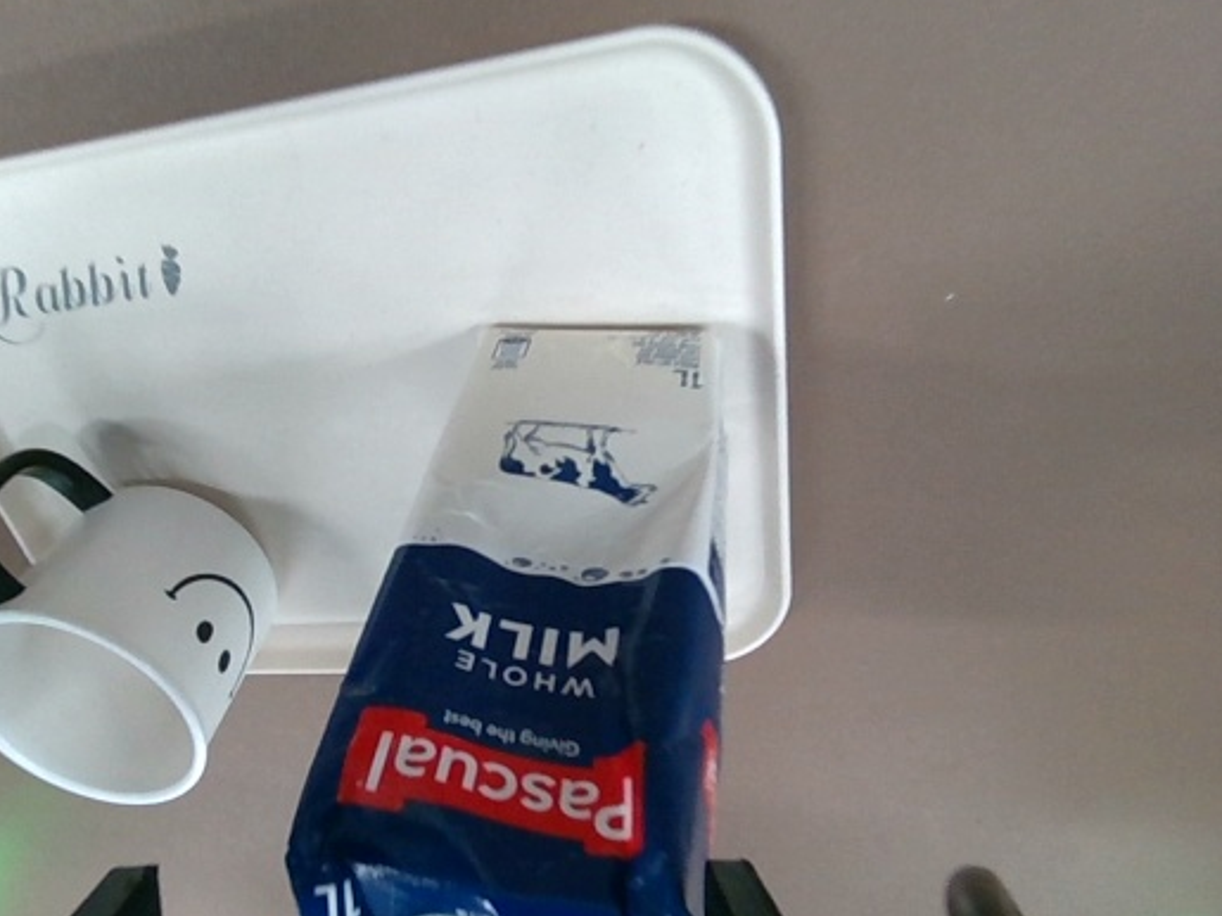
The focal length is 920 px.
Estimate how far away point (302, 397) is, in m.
0.327
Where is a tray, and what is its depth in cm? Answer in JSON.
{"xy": [233, 307], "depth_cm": 31.1}
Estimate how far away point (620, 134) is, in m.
0.256
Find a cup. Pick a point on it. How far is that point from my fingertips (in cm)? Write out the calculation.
Where the fingertips would meet: at (433, 876), depth ≈ 16.4 cm
Cup: at (86, 705), depth ≈ 35.1 cm
Ahead = object depth − fingertip depth = 35.1 − 16.4 = 18.7 cm
Right of the fingertips ≈ -14.6 cm
Down from the fingertips ≈ 0.3 cm
Distance = √(ahead² + right² + down²) = √(18.7² + (-14.6)² + 0.3²) = 23.7 cm
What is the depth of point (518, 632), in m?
0.186
